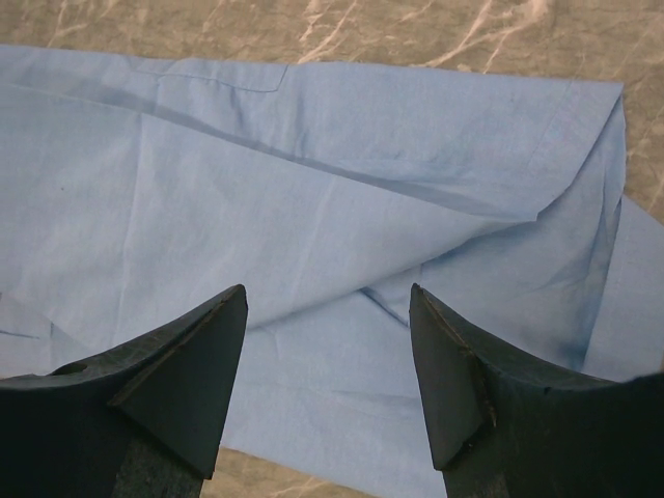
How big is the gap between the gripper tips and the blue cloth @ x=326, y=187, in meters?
roughly 0.121 meters
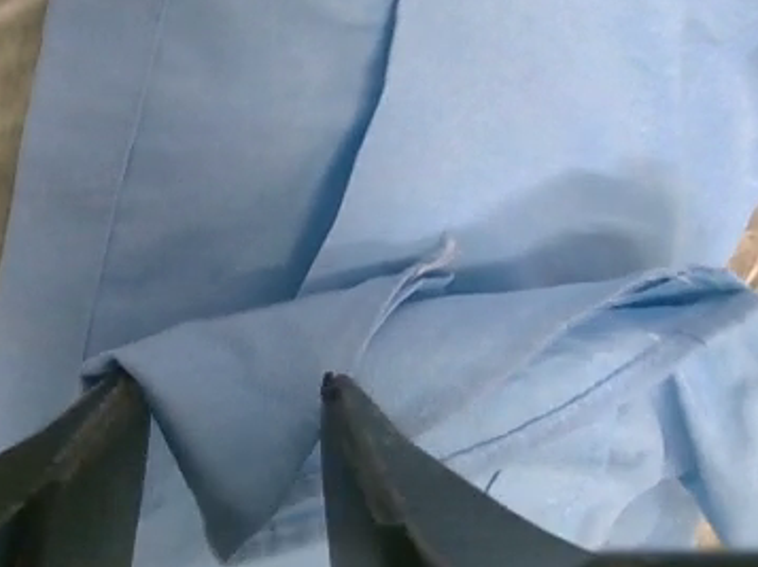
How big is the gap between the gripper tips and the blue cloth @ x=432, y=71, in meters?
roughly 0.101 meters
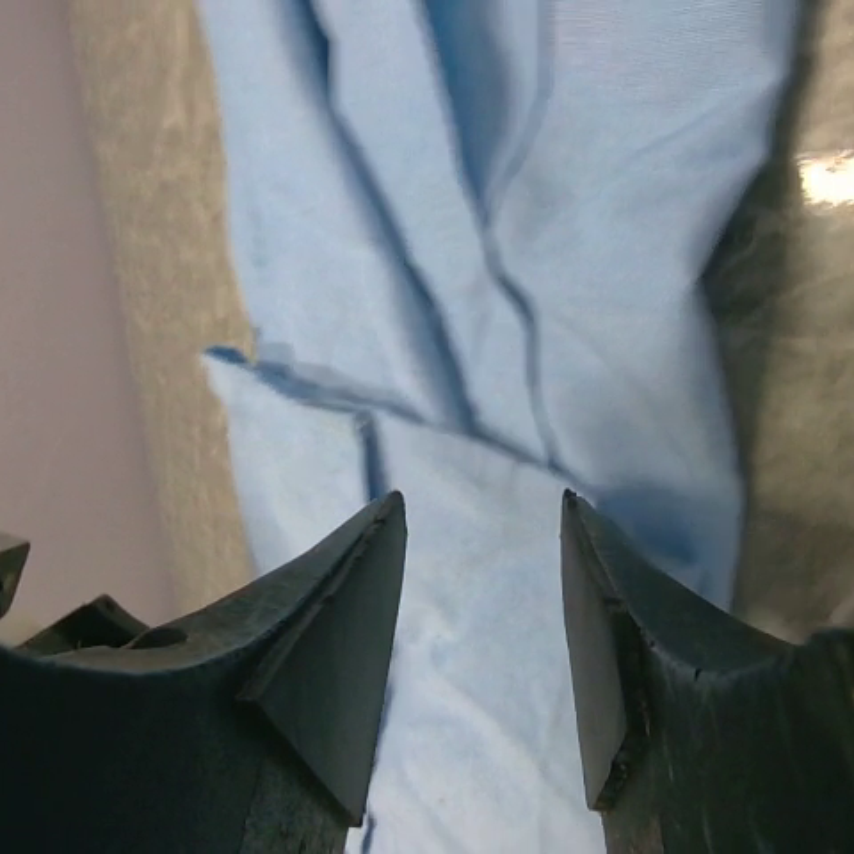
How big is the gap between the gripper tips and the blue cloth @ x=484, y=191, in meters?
roughly 0.073 meters
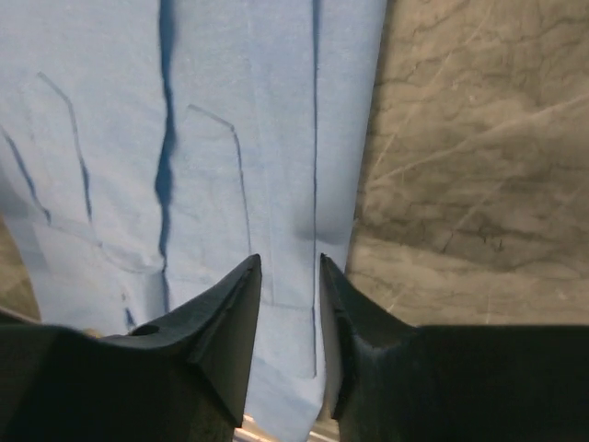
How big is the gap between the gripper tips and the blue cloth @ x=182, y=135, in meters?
roughly 0.076 meters
